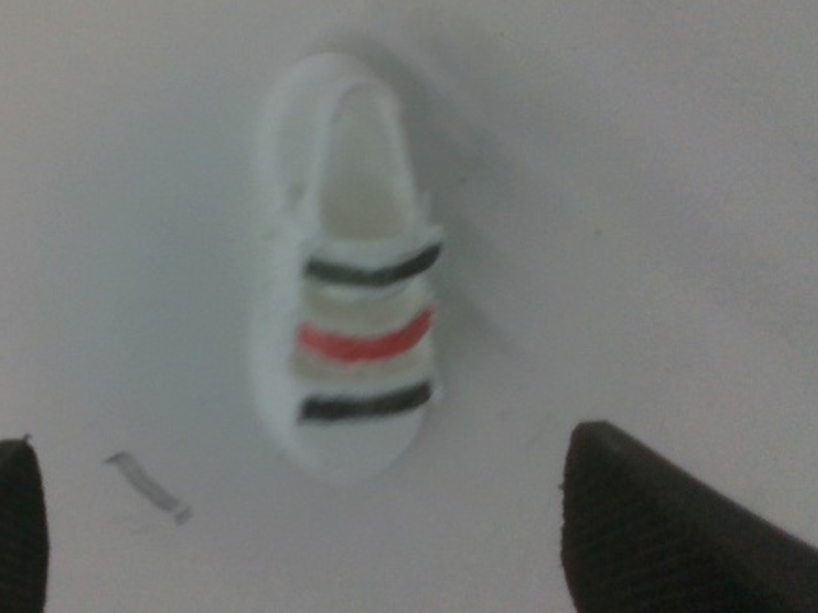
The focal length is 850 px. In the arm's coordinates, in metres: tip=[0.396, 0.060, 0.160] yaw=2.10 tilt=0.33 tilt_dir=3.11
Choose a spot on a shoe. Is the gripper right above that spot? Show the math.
Shoe: at (352, 294)
Where the gripper would land: (209, 320)
Offset right in the image ~ 0.034 m
Offset up in the image ~ 0.011 m
Image right, in the arm's axes = (cos(yaw), sin(yaw)) = (cos(2.10), sin(2.10)) = (-0.505, 0.863)
Image up, in the arm's axes = (-sin(yaw), cos(yaw)) = (-0.863, -0.505)
Move = offset right * image right + offset up * image up = 0.034 * (-0.505, 0.863) + 0.011 * (-0.863, -0.505) = (-0.027, 0.024) m
New position = tip + move = (0.396, 0.060) + (-0.027, 0.024) = (0.369, 0.084) m
Distance to move = sqrt((-0.027)**2 + 0.024**2) = 0.036 m
Lined up (within 0.02 m)? 0.036 >= 0.02, so no
